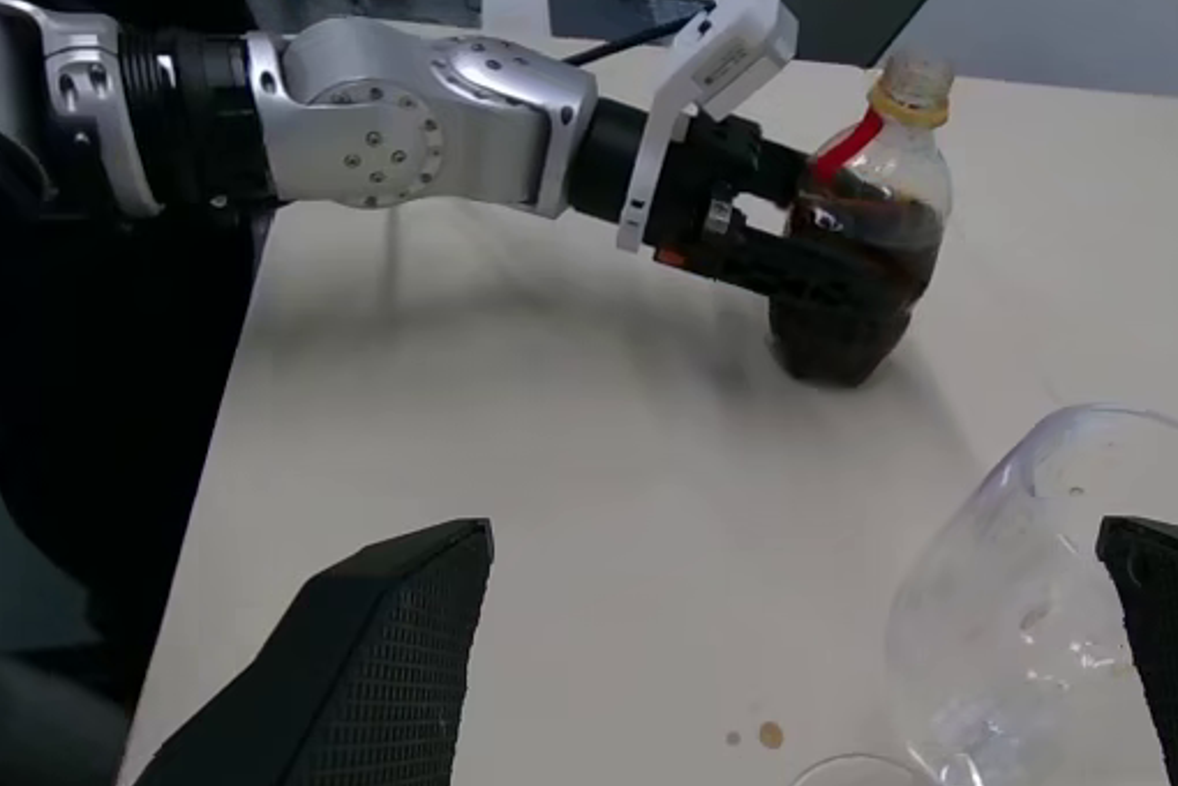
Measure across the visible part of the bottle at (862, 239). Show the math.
Physical span ~ 14.1 cm
Opposite edges: (820, 380), (916, 59)
Span in pixels = sqrt((916 - 820)**2 + (380 - 59)**2) = 335 px
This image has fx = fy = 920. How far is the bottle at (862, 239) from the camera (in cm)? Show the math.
Distance = focal length * physical span / span in pixels = 920 * 14.1 / 335 = 38.7 cm
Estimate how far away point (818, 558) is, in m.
0.36
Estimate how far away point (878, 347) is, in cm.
41.4
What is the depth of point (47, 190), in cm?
30.1
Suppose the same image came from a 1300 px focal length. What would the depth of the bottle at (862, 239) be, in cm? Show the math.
Distance = focal length * physical span / span in pixels = 1300 * 14.1 / 335 = 54.7 cm
